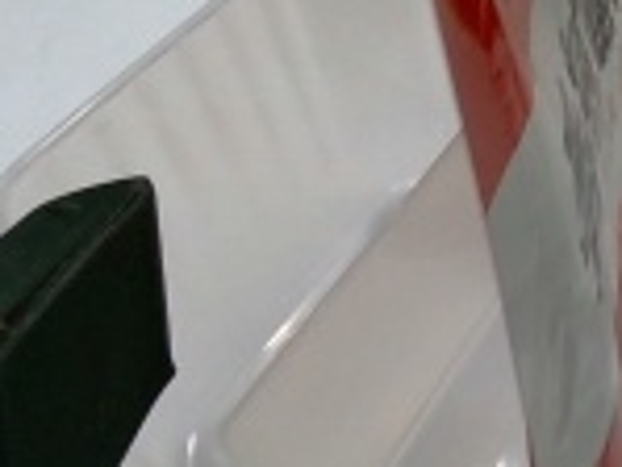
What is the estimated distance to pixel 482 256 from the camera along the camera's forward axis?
0.759 ft

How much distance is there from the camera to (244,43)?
23.5 cm

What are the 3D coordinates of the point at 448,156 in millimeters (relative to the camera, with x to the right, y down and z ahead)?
(32, -18, 207)

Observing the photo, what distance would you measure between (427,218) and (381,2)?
7.5 cm

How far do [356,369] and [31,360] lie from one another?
0.432 feet

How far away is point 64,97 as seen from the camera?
39.3cm

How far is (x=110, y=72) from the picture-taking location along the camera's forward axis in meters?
0.398

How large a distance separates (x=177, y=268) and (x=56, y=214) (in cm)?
14.4

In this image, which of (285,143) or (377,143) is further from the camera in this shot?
(377,143)

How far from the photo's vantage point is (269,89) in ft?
0.805

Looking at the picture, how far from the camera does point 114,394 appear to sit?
0.289ft

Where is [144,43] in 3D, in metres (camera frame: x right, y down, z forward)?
(-0.071, -0.084, 0.408)

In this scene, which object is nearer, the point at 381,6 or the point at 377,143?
the point at 381,6

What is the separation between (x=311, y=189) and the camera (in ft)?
0.871

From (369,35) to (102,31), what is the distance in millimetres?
206

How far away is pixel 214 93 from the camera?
232mm

